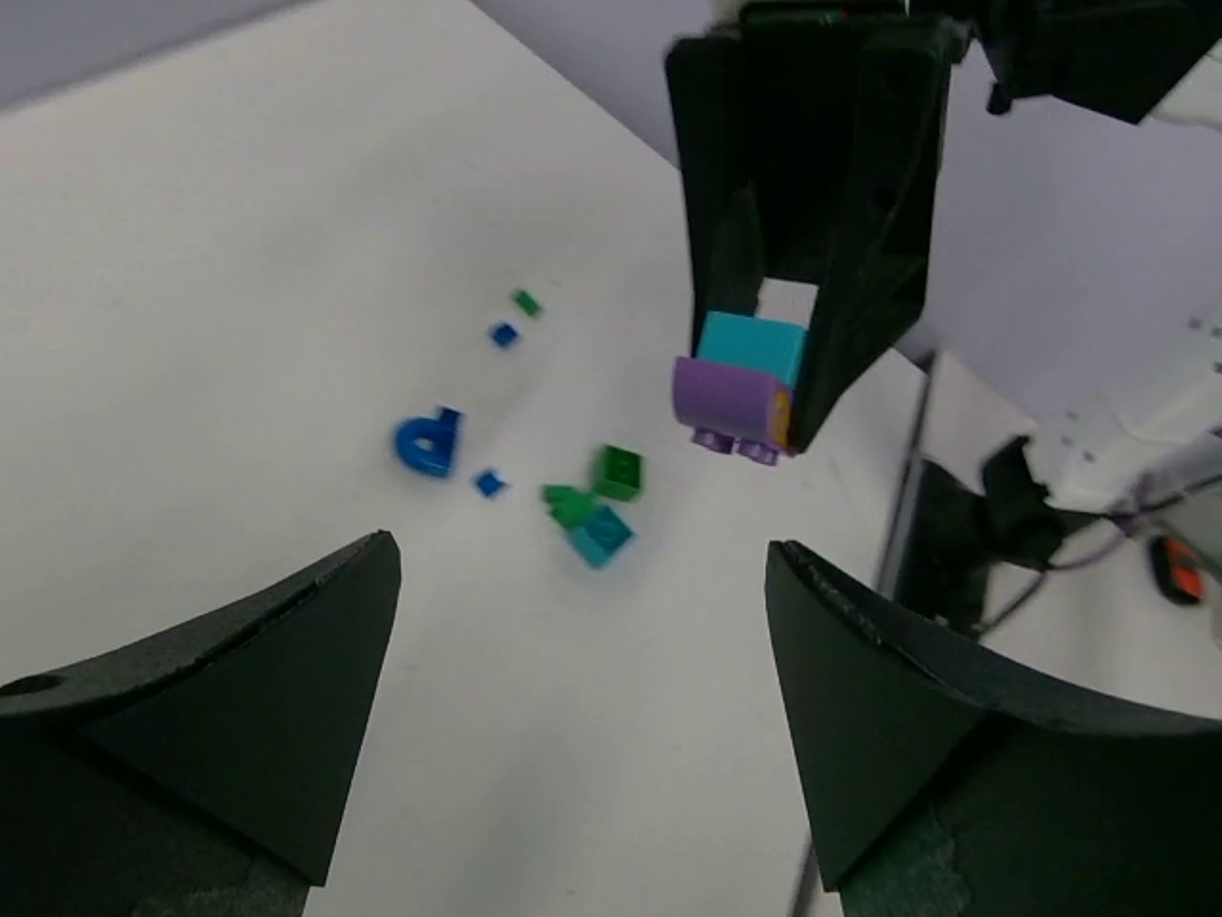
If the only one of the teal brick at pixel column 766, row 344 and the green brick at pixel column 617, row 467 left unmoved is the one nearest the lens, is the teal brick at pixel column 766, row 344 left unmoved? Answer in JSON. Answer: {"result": "yes"}
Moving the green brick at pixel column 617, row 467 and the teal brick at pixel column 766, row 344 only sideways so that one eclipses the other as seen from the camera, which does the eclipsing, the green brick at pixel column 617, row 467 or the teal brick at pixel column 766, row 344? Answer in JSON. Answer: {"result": "the teal brick"}
